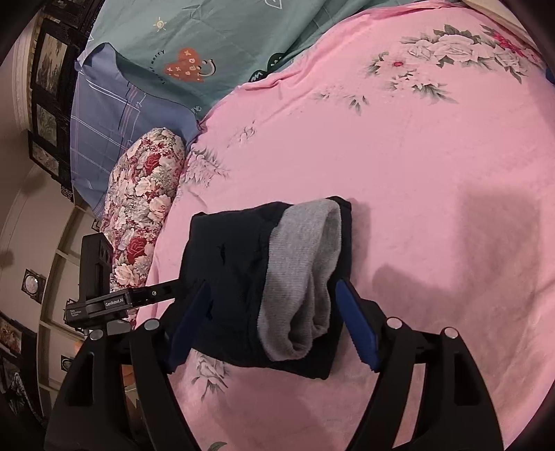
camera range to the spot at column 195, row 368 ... 8.4 inches
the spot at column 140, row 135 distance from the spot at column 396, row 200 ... 36.4 inches
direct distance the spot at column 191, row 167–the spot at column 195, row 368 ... 21.1 inches
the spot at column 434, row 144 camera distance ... 5.8 inches
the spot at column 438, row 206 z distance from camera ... 5.0 inches
